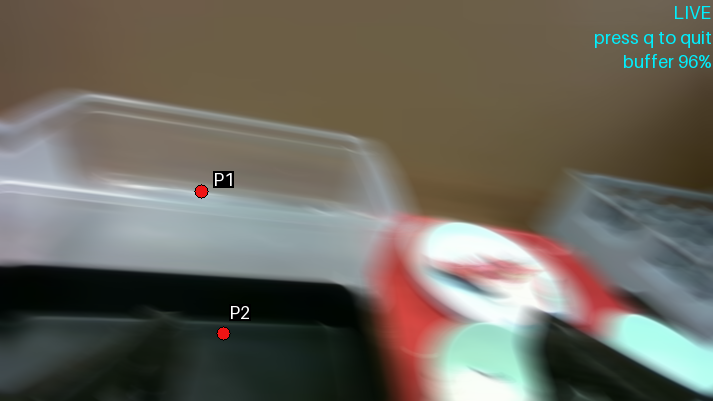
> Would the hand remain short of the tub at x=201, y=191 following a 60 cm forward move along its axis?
no
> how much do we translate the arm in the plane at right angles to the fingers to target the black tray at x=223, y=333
left by 10.2 cm and down by 14.0 cm
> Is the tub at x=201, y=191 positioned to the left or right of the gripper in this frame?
left
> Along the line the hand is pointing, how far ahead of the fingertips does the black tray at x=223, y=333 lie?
13.3 cm
